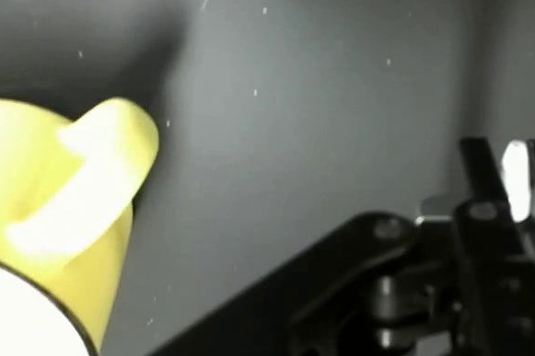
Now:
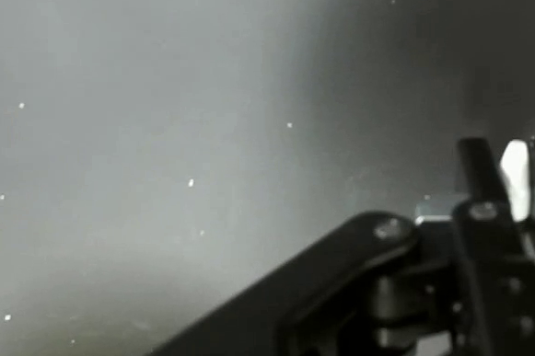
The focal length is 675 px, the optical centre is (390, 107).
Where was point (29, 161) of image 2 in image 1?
out of view
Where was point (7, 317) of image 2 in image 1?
out of view
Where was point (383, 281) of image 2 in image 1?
on the gripper
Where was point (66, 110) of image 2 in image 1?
out of view
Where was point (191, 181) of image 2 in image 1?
out of view
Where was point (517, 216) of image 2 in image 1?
moved
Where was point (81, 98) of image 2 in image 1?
out of view
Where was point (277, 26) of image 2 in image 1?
out of view
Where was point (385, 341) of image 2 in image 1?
on the gripper
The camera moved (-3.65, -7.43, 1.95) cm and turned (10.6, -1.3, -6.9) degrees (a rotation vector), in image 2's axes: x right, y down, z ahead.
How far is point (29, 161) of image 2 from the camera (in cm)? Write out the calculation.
In image 1: out of view, so can't triangulate
Depth ≈ 19.0 cm
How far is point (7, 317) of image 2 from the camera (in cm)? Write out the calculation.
In image 1: out of view, so can't triangulate
Depth ≈ 20.5 cm
